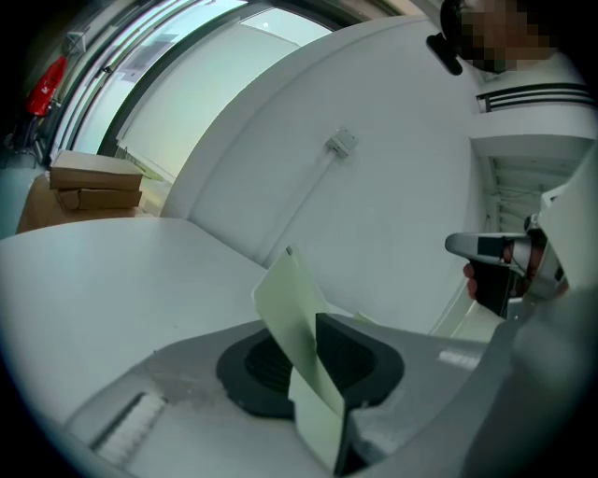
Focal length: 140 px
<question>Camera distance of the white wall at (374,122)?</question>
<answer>42.4 centimetres</answer>
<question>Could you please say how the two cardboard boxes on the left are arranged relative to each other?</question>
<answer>One cardboard box is stacked on top of the other.</answer>
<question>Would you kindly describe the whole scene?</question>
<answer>This is a wide, fisheye view of a bright room with a white wall, a white table surface and large windows. Pale gripper fingers reach in from the bottom, and some cardboard boxes sit at the left. On the right, a hand holds a grey and black device, and a person's face is blurred out at the top.</answer>
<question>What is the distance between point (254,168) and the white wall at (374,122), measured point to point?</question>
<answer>50.4 centimetres</answer>
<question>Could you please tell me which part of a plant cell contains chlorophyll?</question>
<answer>The chloroplasts.</answer>
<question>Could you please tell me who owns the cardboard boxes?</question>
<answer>I'm afraid the photo can't show who owns them.</answer>
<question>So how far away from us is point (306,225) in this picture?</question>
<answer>47.9 centimetres</answer>
